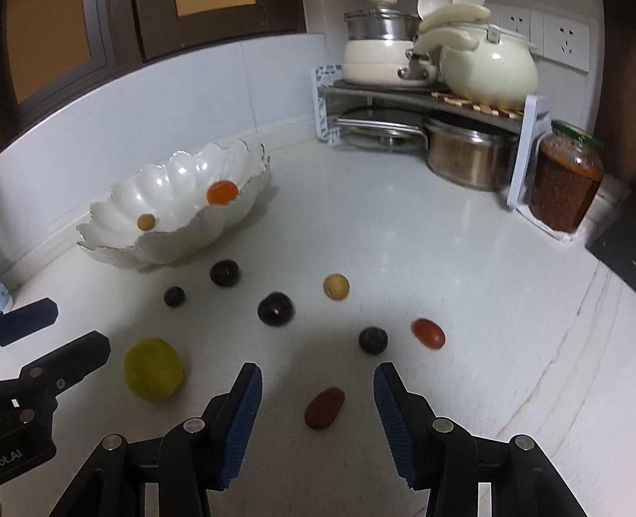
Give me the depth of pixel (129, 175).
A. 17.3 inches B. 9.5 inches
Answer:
A
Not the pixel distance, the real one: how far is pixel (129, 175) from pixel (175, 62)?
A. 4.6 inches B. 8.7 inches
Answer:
B
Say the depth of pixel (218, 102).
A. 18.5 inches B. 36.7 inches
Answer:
A
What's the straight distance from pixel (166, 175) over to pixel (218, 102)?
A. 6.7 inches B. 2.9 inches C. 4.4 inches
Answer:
A
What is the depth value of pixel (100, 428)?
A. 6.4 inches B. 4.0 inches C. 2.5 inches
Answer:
A
